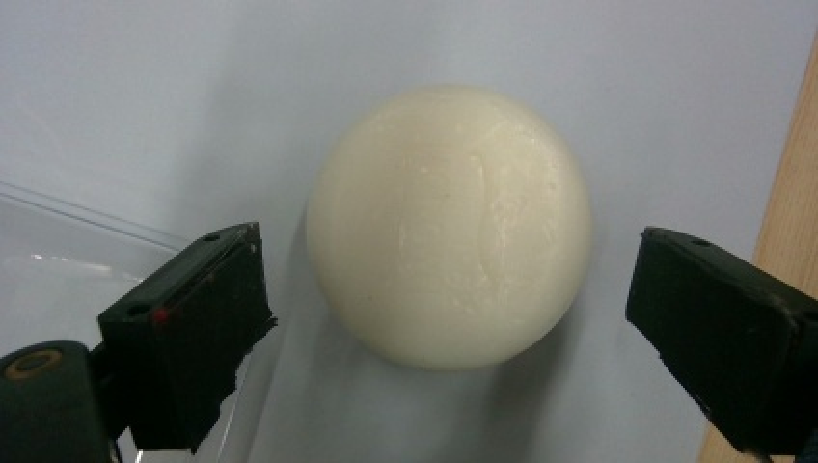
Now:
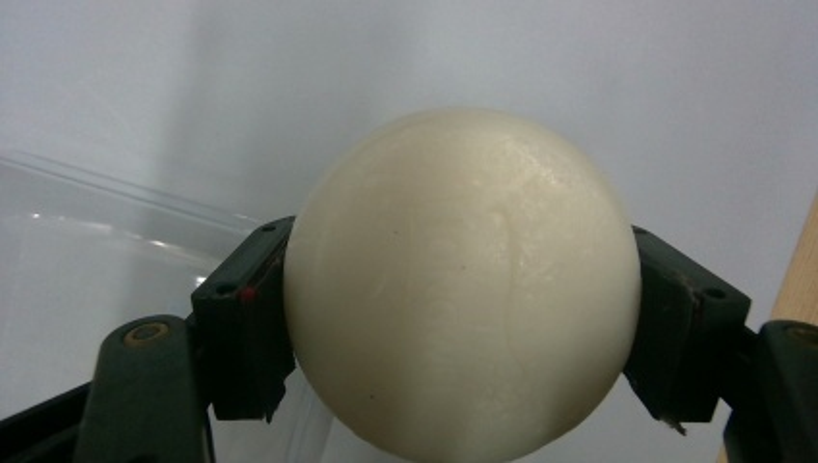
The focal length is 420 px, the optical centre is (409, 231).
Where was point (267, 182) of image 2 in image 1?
[195, 199]
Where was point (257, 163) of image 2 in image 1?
[187, 179]
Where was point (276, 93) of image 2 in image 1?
[210, 111]
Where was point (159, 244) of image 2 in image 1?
[81, 262]
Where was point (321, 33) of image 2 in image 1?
[256, 54]
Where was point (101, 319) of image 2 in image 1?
[11, 342]
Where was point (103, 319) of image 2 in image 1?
[14, 342]
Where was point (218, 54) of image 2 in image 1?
[156, 74]
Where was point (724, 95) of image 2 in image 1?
[662, 113]
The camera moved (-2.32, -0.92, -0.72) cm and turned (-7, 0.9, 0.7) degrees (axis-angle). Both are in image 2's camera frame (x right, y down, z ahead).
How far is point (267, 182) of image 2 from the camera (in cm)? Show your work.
Same point in image 1: (195, 199)
Lens distortion: small
With the camera's turn undone = (195, 199) rotated by (7, -0.9, -0.7) degrees = (182, 149)
Disparity in x = 182 - 267 = -85 px
Pixels from centre = 182 - 409 = -227 px
Depth = (focal length · move right - pixels from centre · move ahead) / disparity = (420 · (-2.32) - (-227) · (-0.72)) / (-85) = (-974.4 - 163.44) / (-85) = -1137.84 / (-85) = 13.4 cm
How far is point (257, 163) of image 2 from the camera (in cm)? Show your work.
Same point in image 1: (187, 179)
Lens distortion: small
With the camera's turn undone = (187, 179) rotated by (7, -0.9, -0.7) degrees = (172, 128)
Disparity in x = 172 - 257 = -85 px
Pixels from centre = 172 - 409 = -237 px
Depth = (focal length · move right - pixels from centre · move ahead) / disparity = (420 · (-2.32) - (-237) · (-0.72)) / (-85) = (-974.4 - 170.64) / (-85) = -1145.04 / (-85) = 13.5 cm
